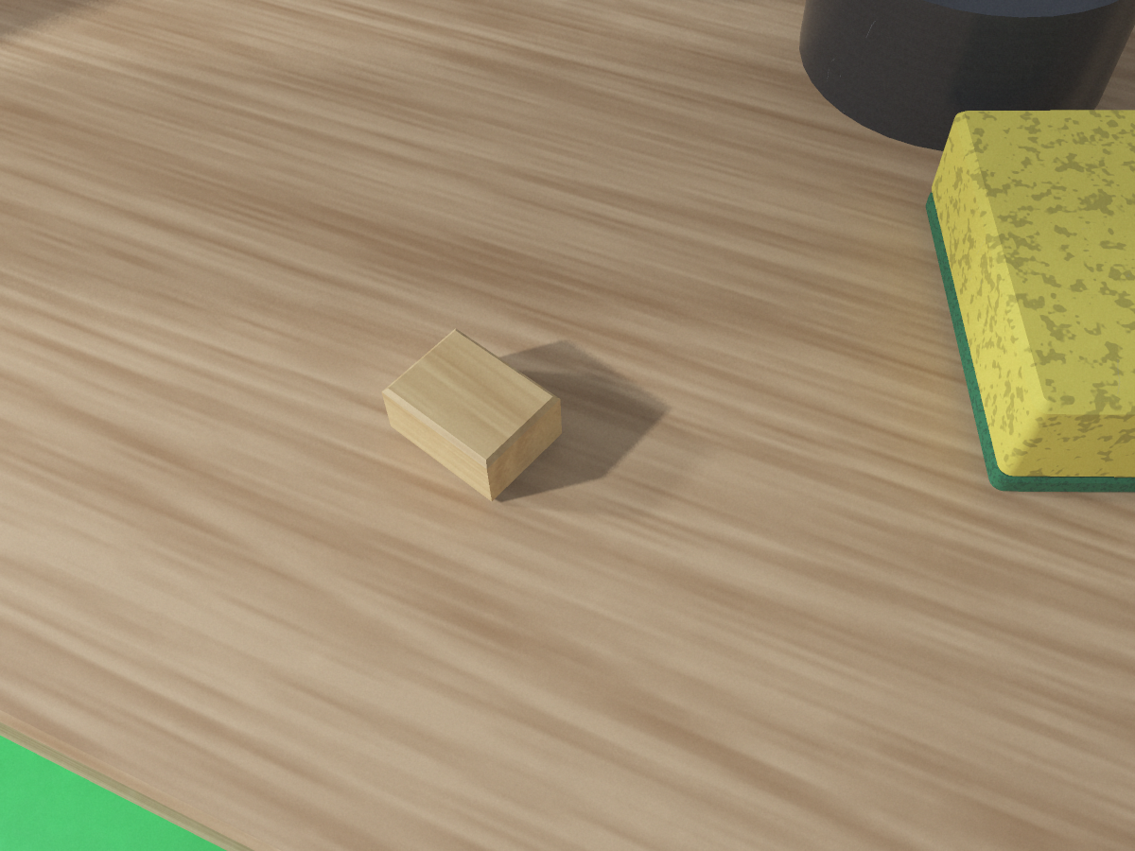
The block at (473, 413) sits 10.4 inches from the camera.
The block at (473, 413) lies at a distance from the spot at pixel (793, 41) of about 7.7 inches.
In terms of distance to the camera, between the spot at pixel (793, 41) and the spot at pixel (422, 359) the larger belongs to the spot at pixel (793, 41).
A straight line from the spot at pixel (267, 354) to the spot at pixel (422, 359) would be 2.0 inches long.
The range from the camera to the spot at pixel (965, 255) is 11.4 inches.
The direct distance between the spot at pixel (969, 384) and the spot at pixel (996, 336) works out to 0.9 inches.
